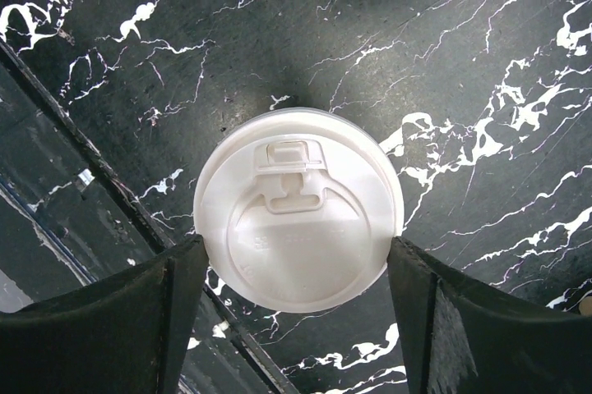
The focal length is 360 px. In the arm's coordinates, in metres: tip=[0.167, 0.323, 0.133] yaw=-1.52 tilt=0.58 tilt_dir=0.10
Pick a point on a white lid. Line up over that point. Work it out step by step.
White lid: at (298, 204)
Spot straight below the gripper: (295, 242)
Offset right in the image ≈ 0.001 m
Offset up in the image ≈ 0.018 m
Image right, in the arm's axes = (cos(yaw), sin(yaw)) = (cos(-1.52), sin(-1.52)) = (0.051, -0.999)
Image up, in the arm's axes = (-sin(yaw), cos(yaw)) = (0.999, 0.051)
Move = offset right × image right + offset up × image up = 0.001 × (0.051, -0.999) + 0.018 × (0.999, 0.051) = (0.018, 0.000) m
Target = tip + move = (0.167, 0.323) + (0.018, 0.000) = (0.185, 0.323) m
Distance to move = √(0.018² + 0.000²) = 0.018 m
Lined up before the move (within 0.02 m)? 0.018 < 0.02, so yes
